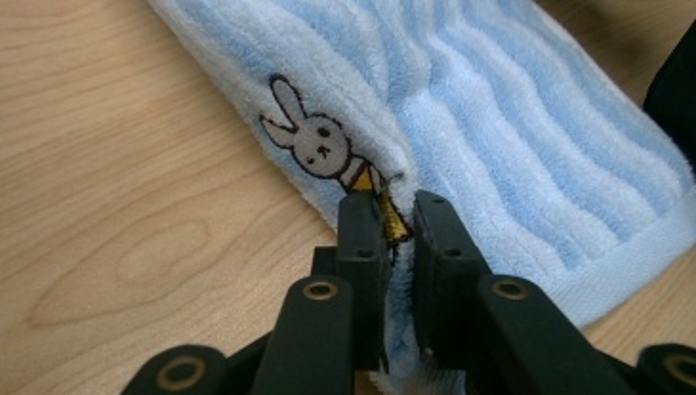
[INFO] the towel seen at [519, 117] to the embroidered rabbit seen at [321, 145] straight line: 3.0in.
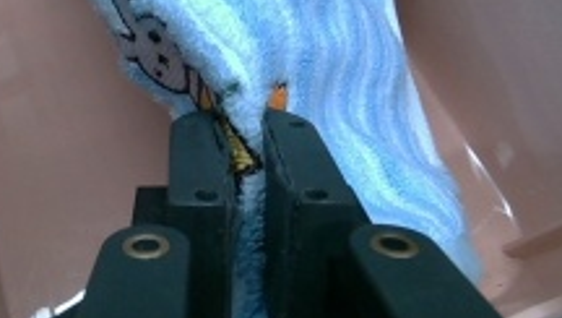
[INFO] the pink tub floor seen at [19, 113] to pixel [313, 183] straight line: 5.8in.
